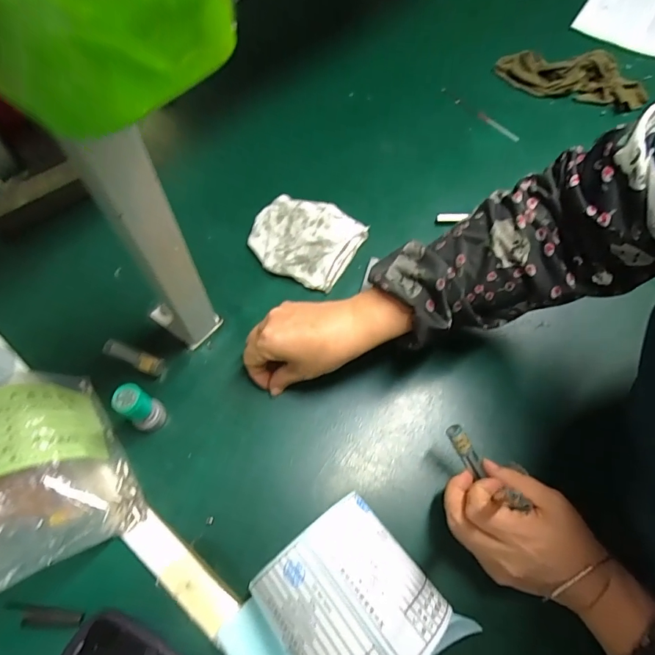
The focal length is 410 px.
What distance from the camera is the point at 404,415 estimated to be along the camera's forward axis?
373 millimetres

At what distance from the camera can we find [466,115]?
0.571 meters

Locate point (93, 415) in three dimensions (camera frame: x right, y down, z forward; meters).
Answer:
(-0.202, 0.076, 0.356)

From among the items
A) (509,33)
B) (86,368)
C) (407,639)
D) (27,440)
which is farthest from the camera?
(509,33)

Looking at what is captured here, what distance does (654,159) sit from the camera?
9.12 inches

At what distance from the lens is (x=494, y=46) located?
1.110 m

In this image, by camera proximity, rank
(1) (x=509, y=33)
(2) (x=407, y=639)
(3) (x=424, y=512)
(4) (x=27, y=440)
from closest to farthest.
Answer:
(2) (x=407, y=639), (4) (x=27, y=440), (3) (x=424, y=512), (1) (x=509, y=33)

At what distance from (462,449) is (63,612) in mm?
320

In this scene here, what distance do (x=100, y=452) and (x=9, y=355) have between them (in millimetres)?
140

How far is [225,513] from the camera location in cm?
33.5

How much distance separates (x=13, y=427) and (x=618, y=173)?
434 mm

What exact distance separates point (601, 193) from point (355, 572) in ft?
0.937

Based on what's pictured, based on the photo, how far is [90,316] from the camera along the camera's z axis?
0.410 metres

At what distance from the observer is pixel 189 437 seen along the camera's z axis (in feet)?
1.189

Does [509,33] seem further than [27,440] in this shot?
Yes

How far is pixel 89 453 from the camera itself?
0.325 meters

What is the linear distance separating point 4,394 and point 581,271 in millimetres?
432

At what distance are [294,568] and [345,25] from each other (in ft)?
3.399

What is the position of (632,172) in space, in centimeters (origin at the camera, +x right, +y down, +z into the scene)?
(17.5, -8.9, 23.8)

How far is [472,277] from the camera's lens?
0.995ft

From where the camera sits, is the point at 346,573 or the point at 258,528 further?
the point at 258,528

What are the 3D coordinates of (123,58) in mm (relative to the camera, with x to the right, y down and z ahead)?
(-55, -73, 112)

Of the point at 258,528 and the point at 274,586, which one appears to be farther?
the point at 258,528
